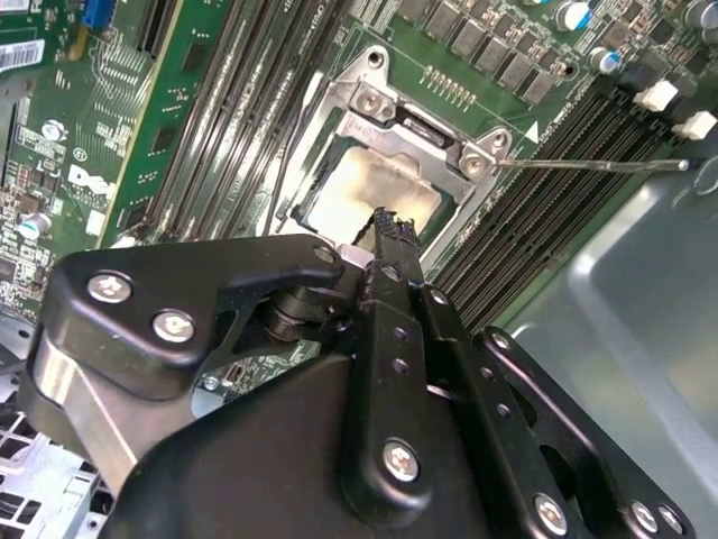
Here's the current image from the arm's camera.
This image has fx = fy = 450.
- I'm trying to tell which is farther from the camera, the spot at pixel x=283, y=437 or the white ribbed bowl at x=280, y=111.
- This photo doesn't show any white ribbed bowl.
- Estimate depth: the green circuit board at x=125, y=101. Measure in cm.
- Roughly 16.2 centimetres from the viewpoint.
